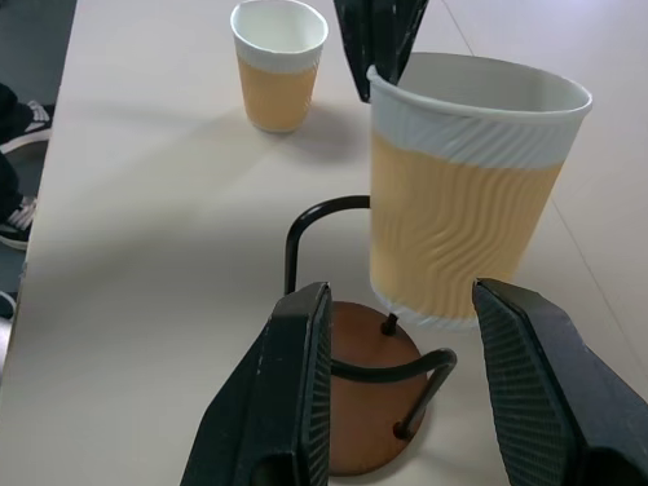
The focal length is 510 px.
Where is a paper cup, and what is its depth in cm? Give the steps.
Position in the image: (281, 32)
Edge pixels: (240, 71), (320, 57)
Span in the image = √((320 - 240)² + (71 - 57)²) = 81 px
Physical span ≈ 6.1 cm
Depth = focal length × physical span / span in the image = 510 × 6.1 / 81 = 38.4 cm
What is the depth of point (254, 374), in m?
0.070
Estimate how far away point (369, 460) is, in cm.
26.7
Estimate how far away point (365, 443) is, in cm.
27.0
